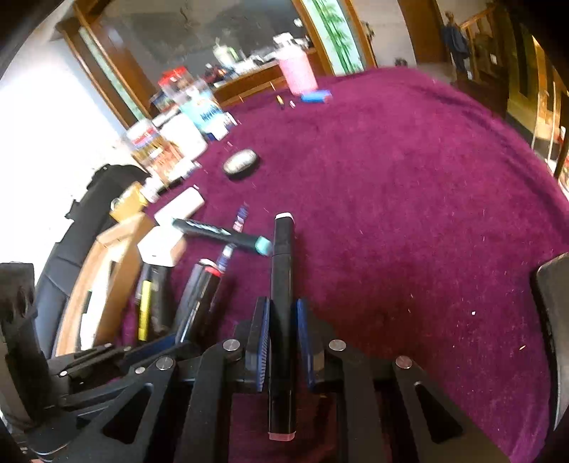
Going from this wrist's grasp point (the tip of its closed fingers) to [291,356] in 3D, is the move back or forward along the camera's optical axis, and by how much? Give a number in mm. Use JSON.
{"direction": "back", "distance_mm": 23}

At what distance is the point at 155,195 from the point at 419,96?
23.91 inches

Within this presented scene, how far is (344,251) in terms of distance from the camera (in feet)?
0.57

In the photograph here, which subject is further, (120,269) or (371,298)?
(120,269)

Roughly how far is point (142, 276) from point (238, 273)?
16.6 cm

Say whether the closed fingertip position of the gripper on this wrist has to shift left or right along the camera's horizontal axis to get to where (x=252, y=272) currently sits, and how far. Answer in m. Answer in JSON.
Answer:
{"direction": "left", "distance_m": 0.028}

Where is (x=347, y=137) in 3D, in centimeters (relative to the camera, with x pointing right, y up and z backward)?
(9.5, 15.5, -27.7)

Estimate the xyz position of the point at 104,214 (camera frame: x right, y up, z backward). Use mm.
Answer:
(-1135, 196, -1056)

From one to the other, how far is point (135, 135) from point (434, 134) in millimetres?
677

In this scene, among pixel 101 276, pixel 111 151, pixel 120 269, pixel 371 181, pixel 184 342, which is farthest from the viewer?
pixel 111 151

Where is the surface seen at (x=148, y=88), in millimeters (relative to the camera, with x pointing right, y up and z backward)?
(-1006, 1190, -1104)

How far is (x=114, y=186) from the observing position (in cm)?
116.1

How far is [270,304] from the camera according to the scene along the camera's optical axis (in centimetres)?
12.4

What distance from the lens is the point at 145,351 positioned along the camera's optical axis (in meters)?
0.12

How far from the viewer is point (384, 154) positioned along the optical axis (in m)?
0.23

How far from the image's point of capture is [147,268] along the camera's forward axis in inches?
10.65

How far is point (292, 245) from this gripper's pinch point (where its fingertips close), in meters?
0.04

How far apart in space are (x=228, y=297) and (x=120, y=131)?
211.3 centimetres

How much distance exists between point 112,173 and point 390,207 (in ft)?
5.66

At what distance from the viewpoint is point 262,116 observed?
0.48 meters

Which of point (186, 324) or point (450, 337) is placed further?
point (186, 324)

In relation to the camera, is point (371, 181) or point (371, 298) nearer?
point (371, 298)

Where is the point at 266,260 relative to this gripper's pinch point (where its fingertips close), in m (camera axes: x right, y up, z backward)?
(-0.015, 0.023, -0.071)

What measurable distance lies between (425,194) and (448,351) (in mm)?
140

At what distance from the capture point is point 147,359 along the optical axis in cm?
11.5

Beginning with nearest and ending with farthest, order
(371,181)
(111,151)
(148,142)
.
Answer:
(371,181) < (148,142) < (111,151)

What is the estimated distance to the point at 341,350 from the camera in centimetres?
7.6
